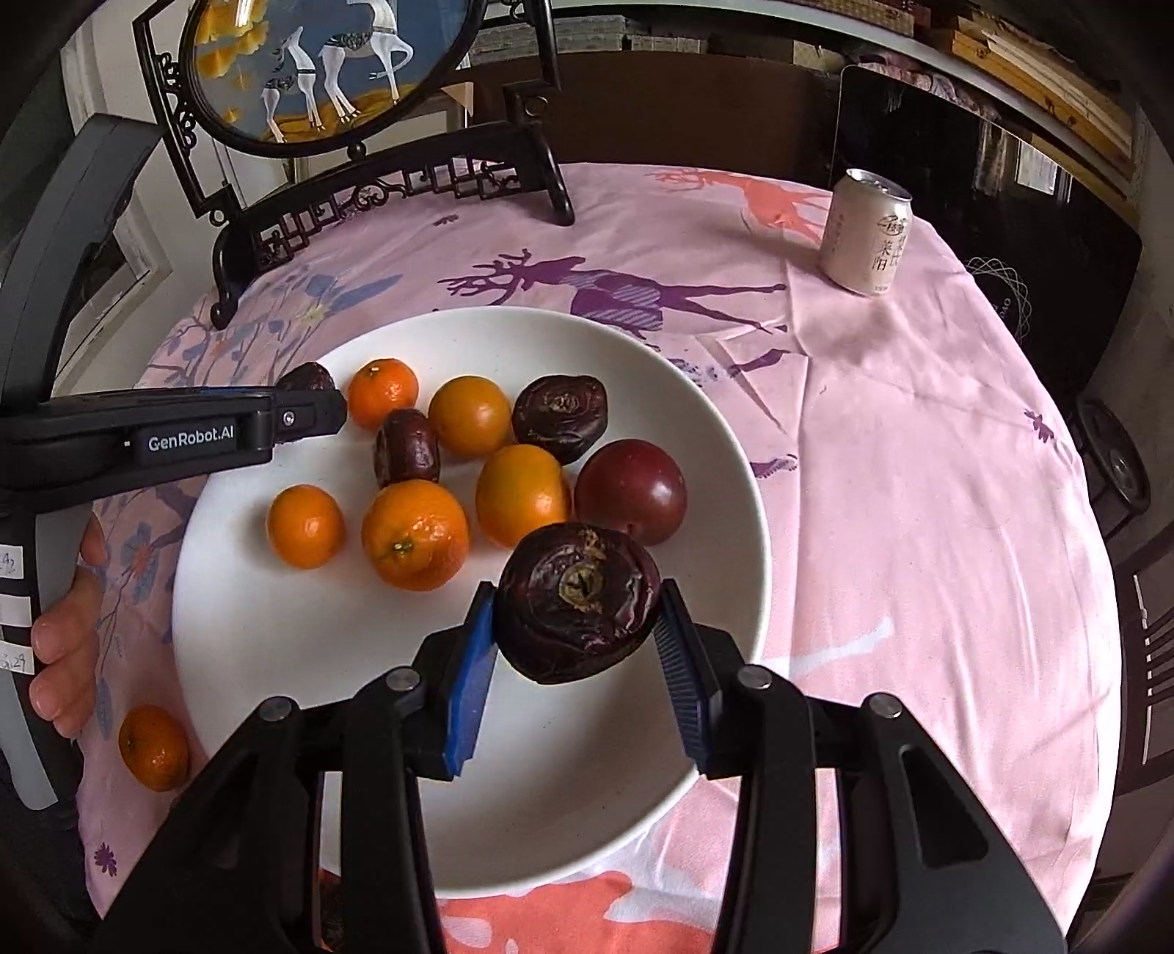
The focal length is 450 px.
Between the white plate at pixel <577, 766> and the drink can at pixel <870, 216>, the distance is 13.9 in.
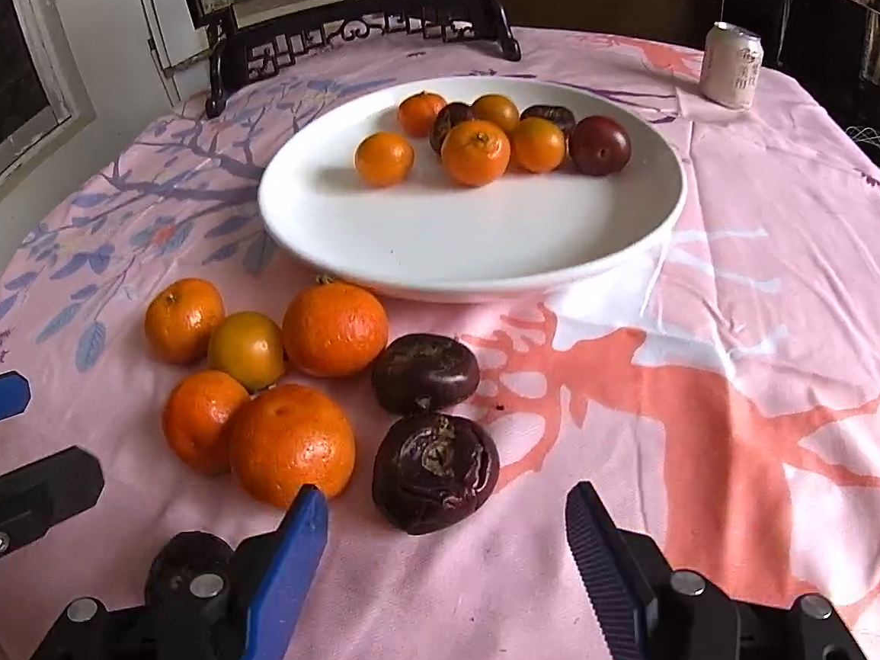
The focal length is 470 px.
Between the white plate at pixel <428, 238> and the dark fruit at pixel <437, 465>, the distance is 5.5 in.
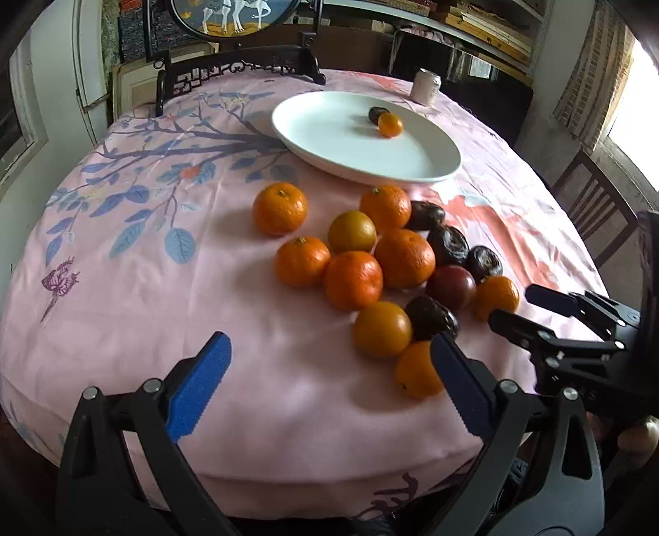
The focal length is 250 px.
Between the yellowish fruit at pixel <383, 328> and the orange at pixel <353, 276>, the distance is 1.4 in.
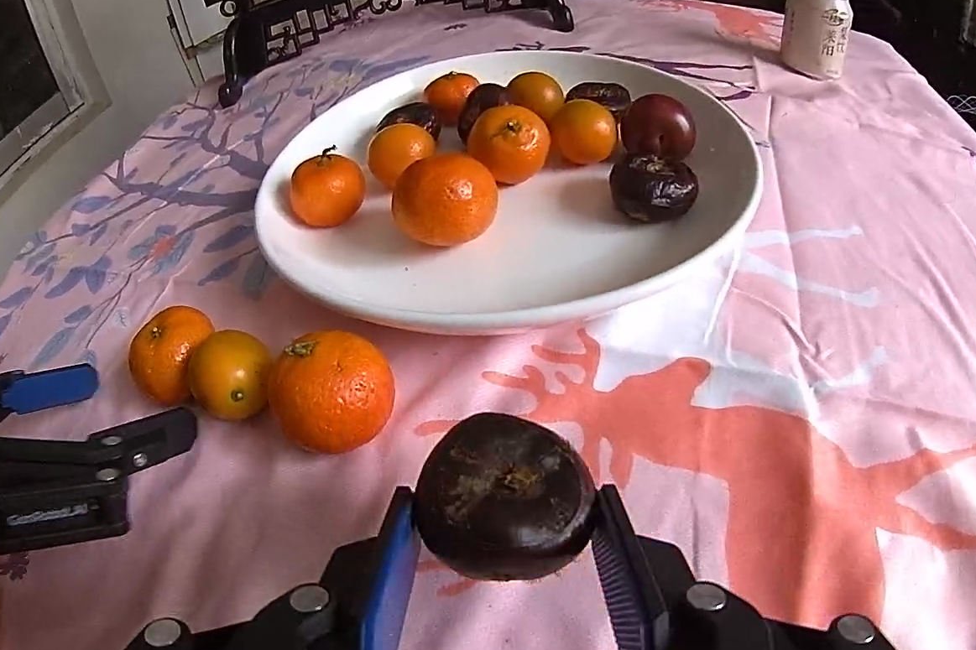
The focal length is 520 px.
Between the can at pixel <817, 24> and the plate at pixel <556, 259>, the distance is 14.5 in.
